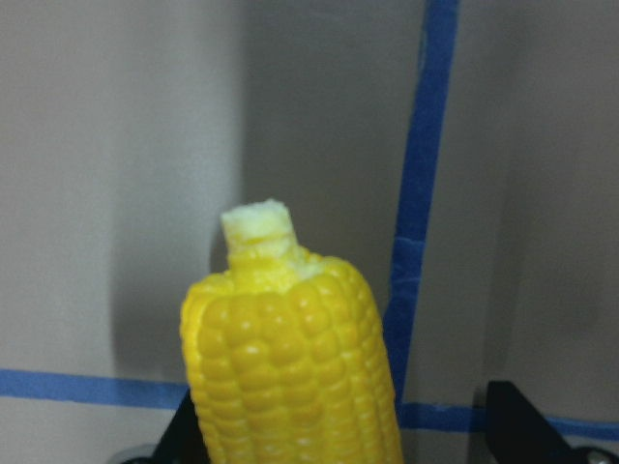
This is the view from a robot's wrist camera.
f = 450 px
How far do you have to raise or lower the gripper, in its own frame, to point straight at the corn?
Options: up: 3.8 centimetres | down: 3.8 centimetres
up: 3.8 centimetres
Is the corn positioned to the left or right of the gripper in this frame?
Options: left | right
left
